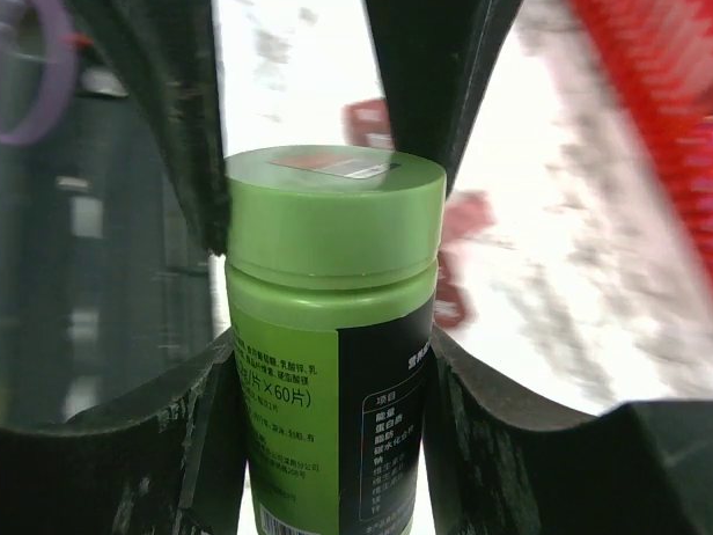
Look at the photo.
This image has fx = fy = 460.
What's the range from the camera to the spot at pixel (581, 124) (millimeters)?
I'd estimate 397 mm.
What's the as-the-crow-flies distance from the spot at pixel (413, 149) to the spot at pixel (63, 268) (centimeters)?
About 33.7 cm apart.
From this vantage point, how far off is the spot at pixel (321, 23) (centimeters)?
43.3 cm.
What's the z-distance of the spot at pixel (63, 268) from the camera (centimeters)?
I'd estimate 34.8 cm.
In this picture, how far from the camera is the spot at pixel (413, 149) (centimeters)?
Somewhere near 11.6 cm.
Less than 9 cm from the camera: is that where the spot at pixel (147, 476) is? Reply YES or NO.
YES
